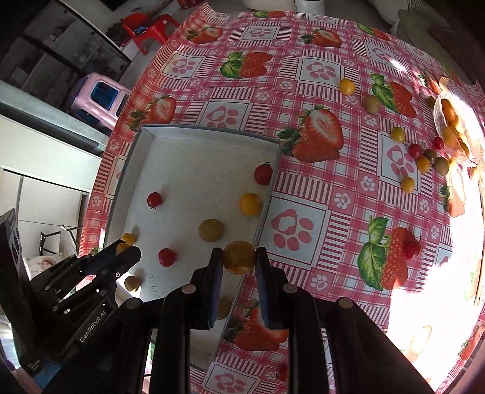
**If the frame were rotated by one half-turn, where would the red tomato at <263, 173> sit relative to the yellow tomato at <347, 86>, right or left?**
right

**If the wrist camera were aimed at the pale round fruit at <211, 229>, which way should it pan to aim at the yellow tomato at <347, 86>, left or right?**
right

